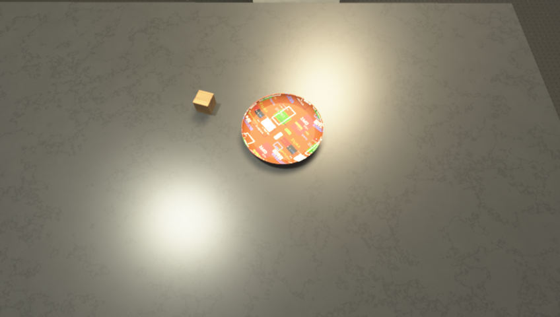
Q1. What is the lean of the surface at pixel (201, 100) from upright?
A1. 89°

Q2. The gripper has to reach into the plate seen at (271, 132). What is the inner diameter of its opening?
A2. 17.1 cm

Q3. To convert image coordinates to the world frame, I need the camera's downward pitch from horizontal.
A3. 64°

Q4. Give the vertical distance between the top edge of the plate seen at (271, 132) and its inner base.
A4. 1.3 cm

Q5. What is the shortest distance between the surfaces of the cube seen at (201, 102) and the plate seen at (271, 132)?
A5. 7.8 cm

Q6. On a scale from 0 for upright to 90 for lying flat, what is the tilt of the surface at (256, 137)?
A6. 90°

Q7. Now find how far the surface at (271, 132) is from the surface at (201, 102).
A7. 16.1 cm

